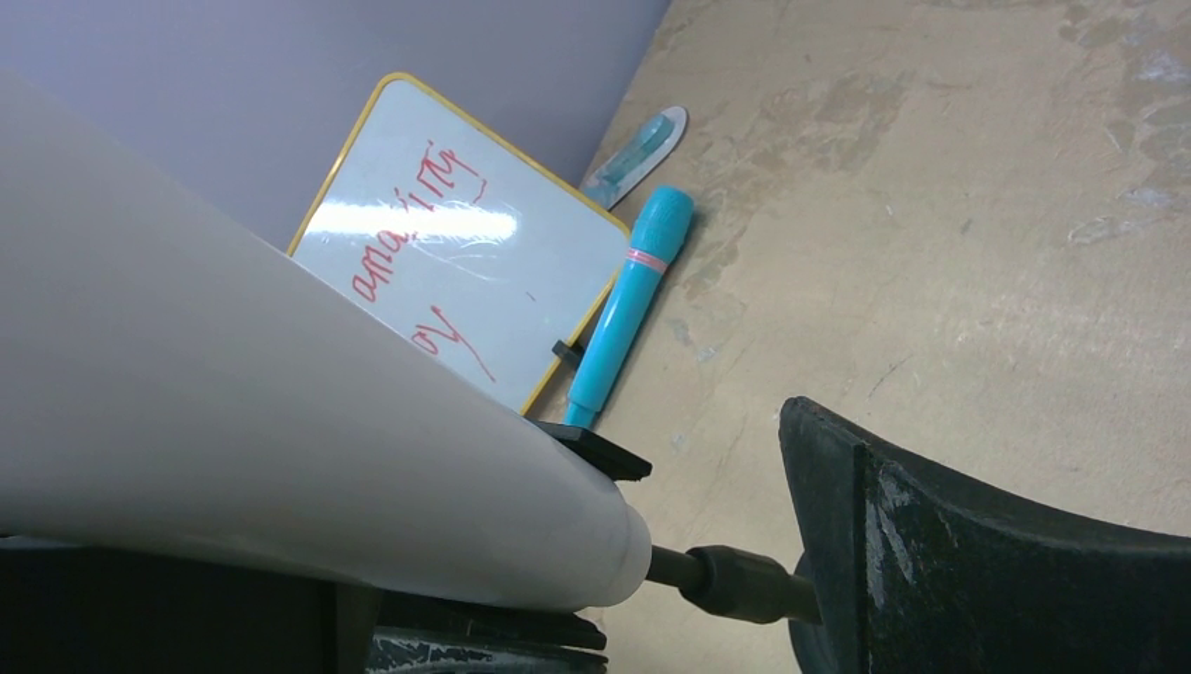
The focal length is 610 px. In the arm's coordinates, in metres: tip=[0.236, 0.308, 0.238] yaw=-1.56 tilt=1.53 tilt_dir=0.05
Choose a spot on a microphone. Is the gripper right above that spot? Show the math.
Microphone: at (663, 221)
Spot straight below the gripper: (976, 577)
Error right in the image ≈ -0.133 m
Error up in the image ≈ 0.308 m
Image right, in the arm's axes = (cos(yaw), sin(yaw)) = (cos(-1.56), sin(-1.56)) = (0.011, -1.000)
Image up, in the arm's axes = (-sin(yaw), cos(yaw)) = (1.000, 0.011)
Move = error right × image right + error up × image up = -0.133 × (0.011, -1.000) + 0.308 × (1.000, 0.011) = (0.307, 0.136) m
New position = tip + move = (0.236, 0.308) + (0.307, 0.136) = (0.543, 0.444) m
Length of the move = √(0.307² + 0.136²) = 0.336 m
Lined up (within 0.02 m)? 0.336 ≥ 0.02, so no
